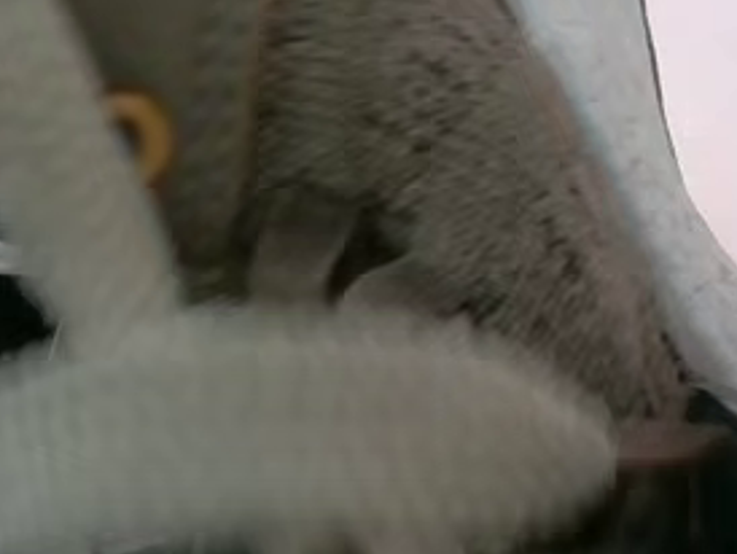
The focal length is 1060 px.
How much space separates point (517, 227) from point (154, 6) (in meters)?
0.032

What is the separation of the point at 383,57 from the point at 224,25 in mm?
12

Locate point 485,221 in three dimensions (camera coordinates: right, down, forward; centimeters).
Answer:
(0.9, -0.4, 8.3)

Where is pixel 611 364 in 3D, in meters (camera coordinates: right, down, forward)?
(0.020, 0.007, 0.087)

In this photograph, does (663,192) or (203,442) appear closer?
(203,442)

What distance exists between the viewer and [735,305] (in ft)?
0.337

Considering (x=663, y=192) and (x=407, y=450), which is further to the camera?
(x=663, y=192)

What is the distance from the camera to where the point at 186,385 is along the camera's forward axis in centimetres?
6.4

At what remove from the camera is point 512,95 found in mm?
86

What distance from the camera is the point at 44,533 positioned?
6.8cm

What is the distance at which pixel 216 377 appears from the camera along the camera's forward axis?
0.064 m

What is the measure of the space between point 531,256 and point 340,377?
0.087ft

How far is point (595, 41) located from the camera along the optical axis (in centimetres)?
11.5

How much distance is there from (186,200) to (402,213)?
16 mm

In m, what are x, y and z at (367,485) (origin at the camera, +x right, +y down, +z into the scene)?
(0.000, 0.013, 0.063)

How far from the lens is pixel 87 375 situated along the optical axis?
0.065m

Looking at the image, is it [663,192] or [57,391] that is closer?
[57,391]

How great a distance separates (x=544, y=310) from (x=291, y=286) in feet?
0.068

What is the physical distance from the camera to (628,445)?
0.268 ft

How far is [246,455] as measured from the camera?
2.49 inches
